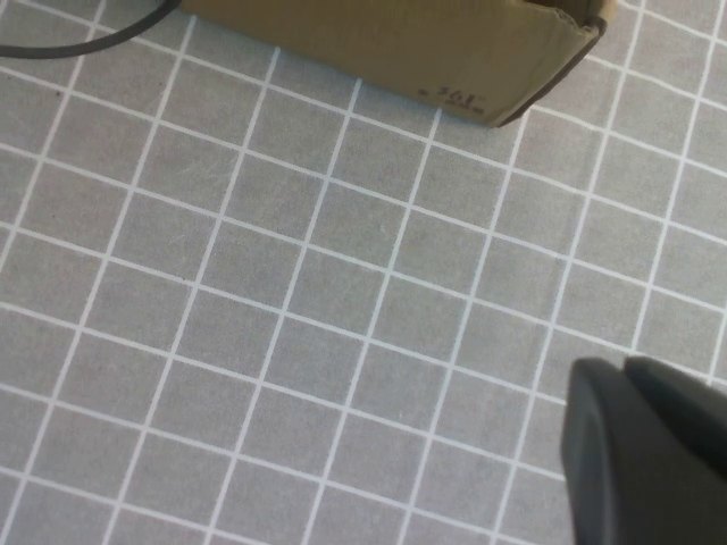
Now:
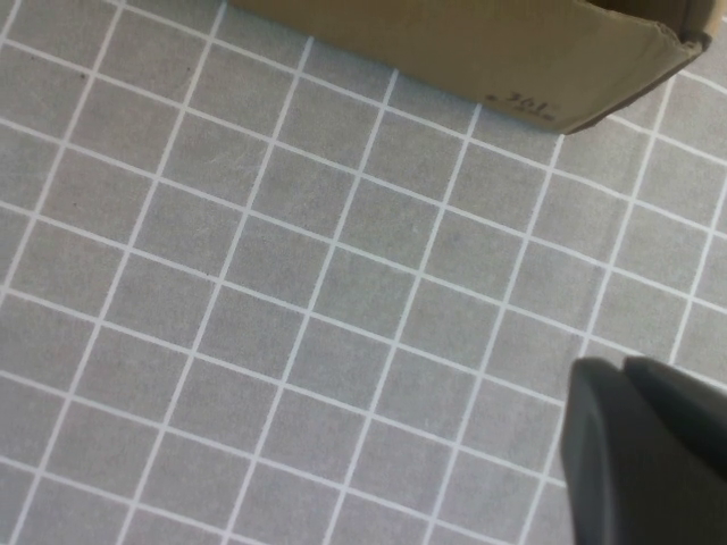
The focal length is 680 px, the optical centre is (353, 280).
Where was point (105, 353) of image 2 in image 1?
[86, 359]
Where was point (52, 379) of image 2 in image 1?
[35, 386]
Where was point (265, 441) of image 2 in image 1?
[244, 438]
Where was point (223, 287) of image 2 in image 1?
[199, 291]
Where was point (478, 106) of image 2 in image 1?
[439, 110]
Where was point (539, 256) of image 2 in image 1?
[502, 250]
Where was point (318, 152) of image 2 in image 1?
[287, 159]
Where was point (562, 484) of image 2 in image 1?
[534, 469]
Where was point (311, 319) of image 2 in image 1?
[286, 319]
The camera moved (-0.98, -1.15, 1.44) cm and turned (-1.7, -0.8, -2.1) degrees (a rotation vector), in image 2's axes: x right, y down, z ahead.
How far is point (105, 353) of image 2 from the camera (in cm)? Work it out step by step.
Same point in image 1: (86, 359)
Lens distortion: small
Corrected for the turn = (86, 359) rotated by (1.7, 0.8, 2.1) degrees = (95, 329)
Parallax in y = 329 − 353 = -24 px
Pixels from centre = 329 − 280 = 49 px
Depth = (focal length × move down − pixels from centre × move ahead) ÷ parallax = (680 × (-1.15) − 49 × 1.44) ÷ (-24) = (-782 − 70.56) ÷ (-24) = -852.56 ÷ (-24) = 35.5 cm
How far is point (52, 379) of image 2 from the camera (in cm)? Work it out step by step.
Same point in image 1: (35, 386)
Lens distortion: small
Corrected for the turn = (35, 386) rotated by (1.7, 0.8, 2.1) degrees = (44, 353)
Parallax in y = 353 − 379 = -26 px
Pixels from centre = 353 − 280 = 73 px
Depth = (focal length × move down − pixels from centre × move ahead) ÷ parallax = (680 × (-1.15) − 73 × 1.44) ÷ (-26) = (-782 − 105.12) ÷ (-26) = -887.12 ÷ (-26) = 34.1 cm
